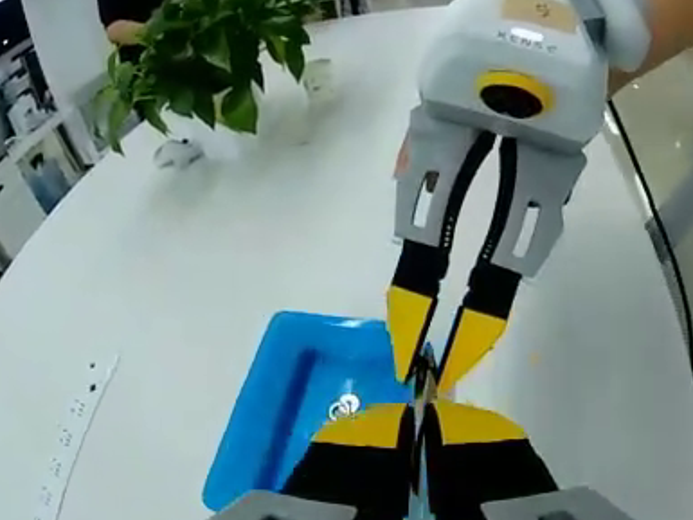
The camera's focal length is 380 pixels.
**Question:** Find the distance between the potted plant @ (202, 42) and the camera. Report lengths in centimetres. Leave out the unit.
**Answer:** 42.4

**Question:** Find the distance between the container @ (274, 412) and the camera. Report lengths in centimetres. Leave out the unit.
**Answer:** 28.7

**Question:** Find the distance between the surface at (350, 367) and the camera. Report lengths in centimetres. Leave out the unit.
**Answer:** 31.0

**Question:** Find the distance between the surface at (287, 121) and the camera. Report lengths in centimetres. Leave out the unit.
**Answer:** 70.1

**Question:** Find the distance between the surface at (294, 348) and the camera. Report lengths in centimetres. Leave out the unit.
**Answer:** 31.9

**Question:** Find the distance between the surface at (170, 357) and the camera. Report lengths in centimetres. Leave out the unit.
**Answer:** 36.5

